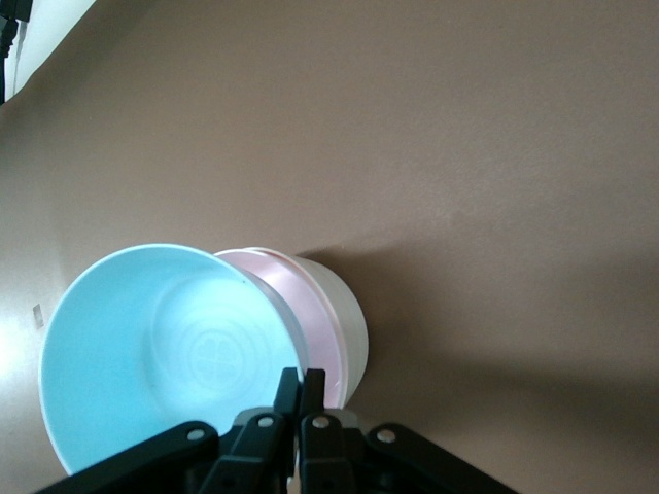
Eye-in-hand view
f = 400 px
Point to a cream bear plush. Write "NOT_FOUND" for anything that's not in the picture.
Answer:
NOT_FOUND
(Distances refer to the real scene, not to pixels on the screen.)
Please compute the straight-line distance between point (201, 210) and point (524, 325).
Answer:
24.8 centimeters
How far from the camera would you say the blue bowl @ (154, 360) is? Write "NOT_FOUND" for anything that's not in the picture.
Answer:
20.1 centimeters
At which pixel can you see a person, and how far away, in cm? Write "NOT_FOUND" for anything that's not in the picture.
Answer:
NOT_FOUND
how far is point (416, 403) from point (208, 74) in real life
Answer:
28.1 centimeters
